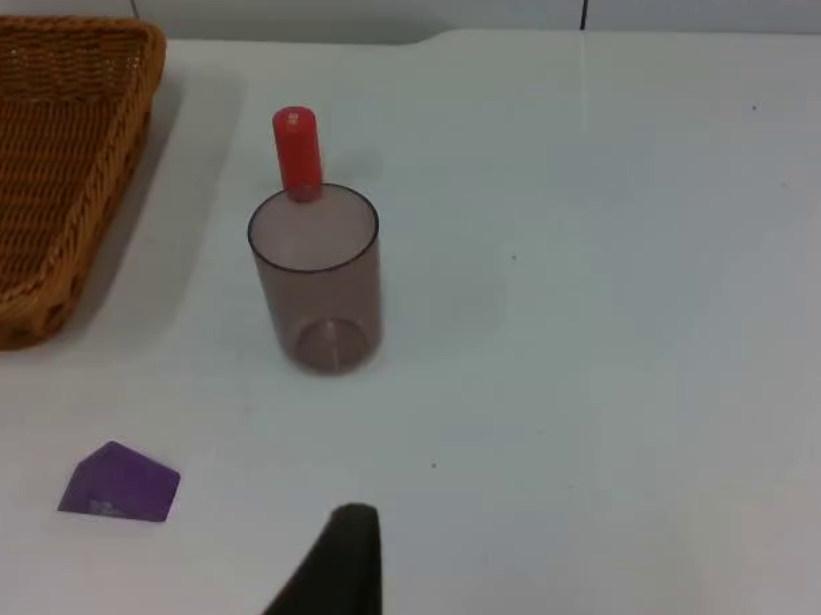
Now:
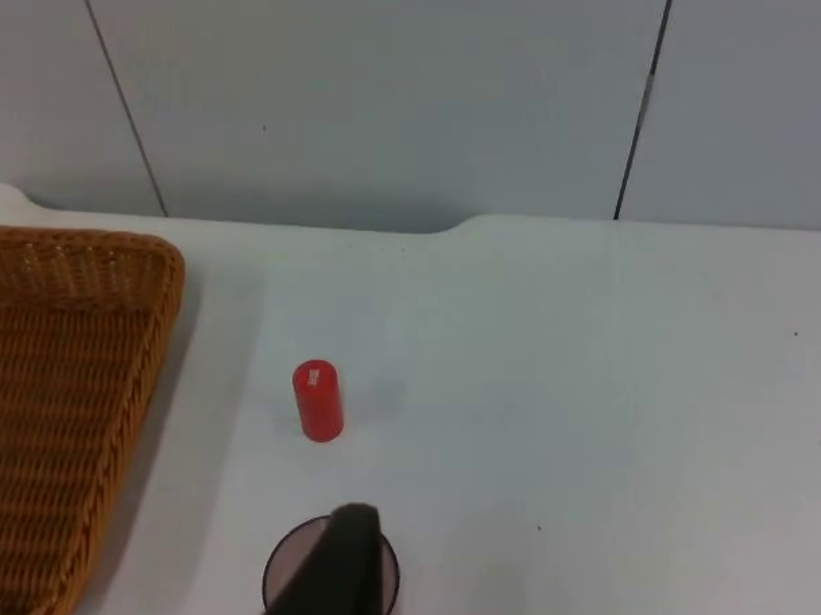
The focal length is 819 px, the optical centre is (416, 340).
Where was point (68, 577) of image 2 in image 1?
[56, 260]
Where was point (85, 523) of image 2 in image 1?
[72, 223]
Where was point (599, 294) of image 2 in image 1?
[567, 87]
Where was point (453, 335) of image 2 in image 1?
[428, 120]
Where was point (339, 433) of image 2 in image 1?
[318, 193]
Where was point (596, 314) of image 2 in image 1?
[565, 102]
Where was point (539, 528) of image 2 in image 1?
[512, 258]
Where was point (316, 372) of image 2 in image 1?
[295, 115]
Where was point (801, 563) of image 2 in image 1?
[762, 275]
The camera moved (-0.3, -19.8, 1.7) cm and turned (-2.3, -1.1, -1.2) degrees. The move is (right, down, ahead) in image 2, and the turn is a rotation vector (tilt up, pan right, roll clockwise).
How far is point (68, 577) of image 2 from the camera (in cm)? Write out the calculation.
In image 1: (56, 260)
Lens distortion: small
Without the rotation = (56, 260) rotated by (2.3, 1.1, 1.2) degrees = (75, 220)
Parallax in y = 220 - 577 = -357 px
Pixels from centre = 220 - 340 = -120 px
Depth = (focal length * move down - pixels from centre * move ahead) / parallax = (819 * (-19.8) - (-120) * 1.7) / (-357) = (-16216.2 - (-204)) / (-357) = -16012.2 / (-357) = 44.9 cm
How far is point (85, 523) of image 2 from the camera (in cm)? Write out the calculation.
In image 1: (72, 223)
Lens distortion: small
Without the rotation = (72, 223) rotated by (2.3, 1.1, 1.2) degrees = (91, 183)
Parallax in y = 183 - 523 = -340 px
Pixels from centre = 183 - 340 = -157 px
Depth = (focal length * move down - pixels from centre * move ahead) / parallax = (819 * (-19.8) - (-157) * 1.7) / (-340) = (-16216.2 - (-266.9)) / (-340) = -15949.3 / (-340) = 46.9 cm
